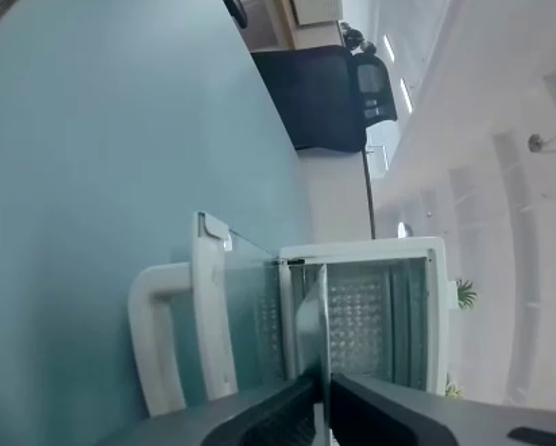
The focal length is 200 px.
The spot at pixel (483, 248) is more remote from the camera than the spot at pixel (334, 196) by 167.2 cm.
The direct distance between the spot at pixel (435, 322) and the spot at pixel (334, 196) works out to 61.9 cm.
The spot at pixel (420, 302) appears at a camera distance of 24.9 cm.
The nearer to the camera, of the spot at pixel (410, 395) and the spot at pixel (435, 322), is the spot at pixel (410, 395).
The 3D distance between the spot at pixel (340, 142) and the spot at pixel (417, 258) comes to 62.0 cm.
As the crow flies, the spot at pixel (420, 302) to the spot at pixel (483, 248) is 396.3 cm.
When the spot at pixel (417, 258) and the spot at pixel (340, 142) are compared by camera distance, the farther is the spot at pixel (340, 142).
